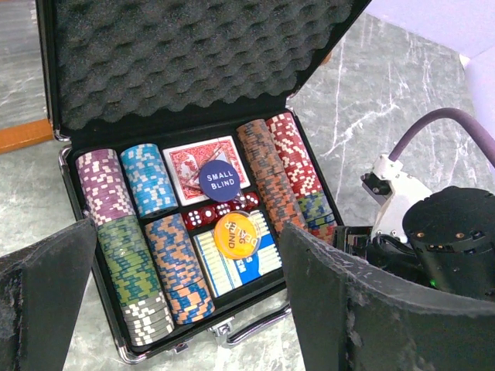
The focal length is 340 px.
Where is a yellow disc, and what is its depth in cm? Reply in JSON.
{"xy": [235, 229], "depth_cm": 35.3}
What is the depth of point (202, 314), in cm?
30.3
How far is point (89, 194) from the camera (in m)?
0.303
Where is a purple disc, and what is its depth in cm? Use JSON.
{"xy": [217, 175], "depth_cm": 36.3}
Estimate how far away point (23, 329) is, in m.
0.090
